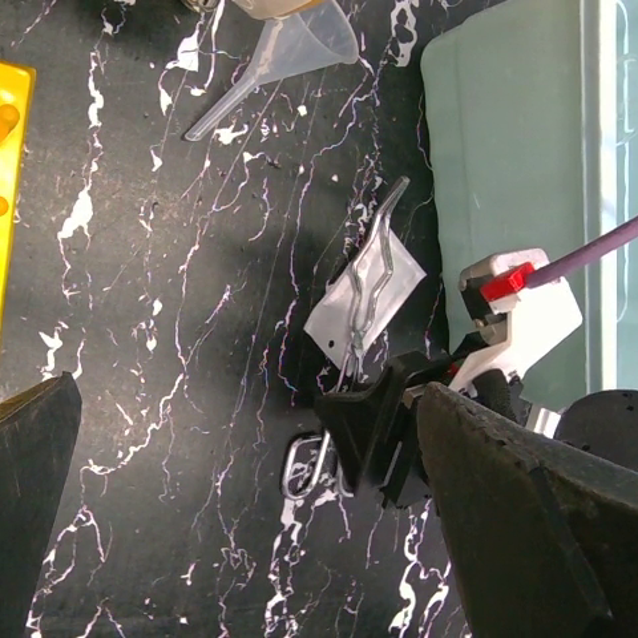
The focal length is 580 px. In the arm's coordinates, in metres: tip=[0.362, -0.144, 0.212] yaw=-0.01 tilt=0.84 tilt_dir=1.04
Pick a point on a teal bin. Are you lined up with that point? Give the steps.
Teal bin: pixel (609, 103)
Spot straight below the gripper: (76, 301)
Error right in the picture: about 0.222 m
Error up in the picture: about 0.100 m
Picture right, in the arm's axes = (cos(yaw), sin(yaw)) = (cos(-0.01), sin(-0.01)) = (1.000, -0.010)
Picture up, in the arm's axes = (-sin(yaw), cos(yaw)) = (0.010, 1.000)
Move = error right * picture right + error up * picture up = 0.222 * (1.000, -0.010) + 0.100 * (0.010, 1.000) = (0.223, 0.098) m
New position = tip + move = (0.362, -0.144) + (0.223, 0.098) = (0.585, -0.046) m
Distance to move = sqrt(0.223^2 + 0.098^2) = 0.244 m
Lined up (within 0.02 m)? 0.244 >= 0.02, so no
